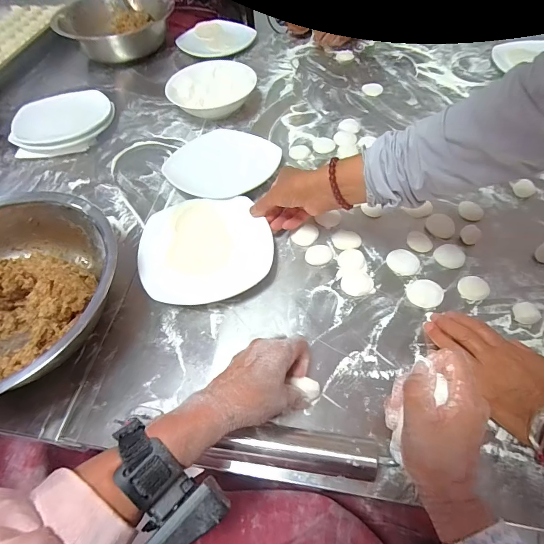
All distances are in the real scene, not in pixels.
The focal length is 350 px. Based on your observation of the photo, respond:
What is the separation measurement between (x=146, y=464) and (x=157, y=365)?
7.32 inches

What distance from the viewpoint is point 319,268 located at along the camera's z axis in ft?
1.598

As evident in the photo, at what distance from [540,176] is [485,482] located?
0.491 m

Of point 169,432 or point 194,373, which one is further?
point 194,373

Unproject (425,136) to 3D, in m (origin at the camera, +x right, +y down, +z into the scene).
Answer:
(0.148, -0.130, 0.337)

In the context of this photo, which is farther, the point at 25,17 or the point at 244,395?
the point at 25,17

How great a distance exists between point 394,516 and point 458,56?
3.034 ft

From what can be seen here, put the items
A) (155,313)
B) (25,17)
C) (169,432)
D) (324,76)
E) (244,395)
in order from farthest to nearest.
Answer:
(25,17)
(324,76)
(155,313)
(244,395)
(169,432)

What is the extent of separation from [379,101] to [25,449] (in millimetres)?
841

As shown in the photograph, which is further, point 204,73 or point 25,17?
point 25,17

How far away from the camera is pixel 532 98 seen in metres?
0.277

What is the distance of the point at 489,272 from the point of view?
1.546ft

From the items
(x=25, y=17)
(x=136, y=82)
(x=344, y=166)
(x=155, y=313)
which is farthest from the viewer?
(x=25, y=17)

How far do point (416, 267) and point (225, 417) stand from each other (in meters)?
0.331

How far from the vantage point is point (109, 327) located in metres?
0.449

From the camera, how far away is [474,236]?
1.644 feet

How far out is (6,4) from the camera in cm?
114.7

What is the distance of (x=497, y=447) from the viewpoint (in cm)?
35.4

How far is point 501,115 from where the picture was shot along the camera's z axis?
0.966 ft

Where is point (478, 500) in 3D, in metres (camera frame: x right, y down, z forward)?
(0.150, 0.166, 0.255)

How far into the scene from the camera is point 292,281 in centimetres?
47.9

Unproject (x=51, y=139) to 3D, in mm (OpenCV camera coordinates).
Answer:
(-436, -263, 695)

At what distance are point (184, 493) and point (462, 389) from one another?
221 mm
